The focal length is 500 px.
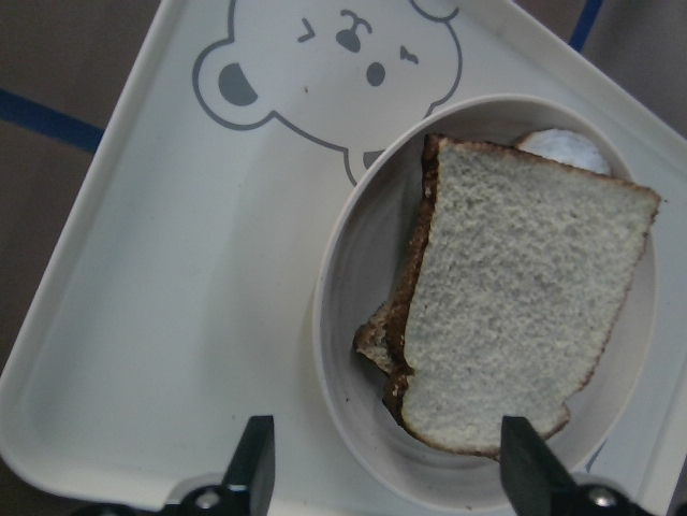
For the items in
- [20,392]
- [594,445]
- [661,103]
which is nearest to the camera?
[20,392]

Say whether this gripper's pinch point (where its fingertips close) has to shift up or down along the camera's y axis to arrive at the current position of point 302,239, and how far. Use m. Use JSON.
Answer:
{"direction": "up", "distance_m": 0.066}

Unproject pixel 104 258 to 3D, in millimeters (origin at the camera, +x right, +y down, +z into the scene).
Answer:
(-92, 1, 187)

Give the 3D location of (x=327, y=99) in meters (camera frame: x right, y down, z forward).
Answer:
(-0.009, -0.069, 0.216)

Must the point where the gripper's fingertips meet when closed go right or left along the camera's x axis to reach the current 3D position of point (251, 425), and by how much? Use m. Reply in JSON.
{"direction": "left", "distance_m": 0.040}

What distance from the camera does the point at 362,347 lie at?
0.710ft

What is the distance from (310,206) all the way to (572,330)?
0.439ft

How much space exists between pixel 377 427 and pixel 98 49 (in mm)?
194

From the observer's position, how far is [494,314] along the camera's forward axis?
215 millimetres

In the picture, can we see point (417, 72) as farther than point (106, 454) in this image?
Yes

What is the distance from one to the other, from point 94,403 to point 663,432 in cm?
32.6

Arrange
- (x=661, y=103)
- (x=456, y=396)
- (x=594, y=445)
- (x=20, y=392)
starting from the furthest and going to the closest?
(x=661, y=103) > (x=594, y=445) > (x=456, y=396) > (x=20, y=392)

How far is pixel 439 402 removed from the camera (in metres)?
0.21

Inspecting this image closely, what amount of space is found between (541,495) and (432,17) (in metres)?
0.20

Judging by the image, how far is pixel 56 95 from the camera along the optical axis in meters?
0.18

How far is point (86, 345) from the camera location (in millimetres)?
187

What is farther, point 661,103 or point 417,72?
point 661,103

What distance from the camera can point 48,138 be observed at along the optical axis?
0.18 meters

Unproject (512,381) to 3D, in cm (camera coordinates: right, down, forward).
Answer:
(7.4, 5.6, 22.4)

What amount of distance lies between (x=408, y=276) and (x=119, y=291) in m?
0.11

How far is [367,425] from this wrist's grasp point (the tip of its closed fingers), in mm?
66

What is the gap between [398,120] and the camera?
0.753ft

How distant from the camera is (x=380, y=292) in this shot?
0.749ft

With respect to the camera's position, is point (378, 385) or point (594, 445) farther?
point (594, 445)

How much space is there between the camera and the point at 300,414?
0.730ft

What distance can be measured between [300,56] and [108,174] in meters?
0.09

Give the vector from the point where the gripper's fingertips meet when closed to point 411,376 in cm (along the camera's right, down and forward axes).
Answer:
(1.4, -0.9, 4.5)
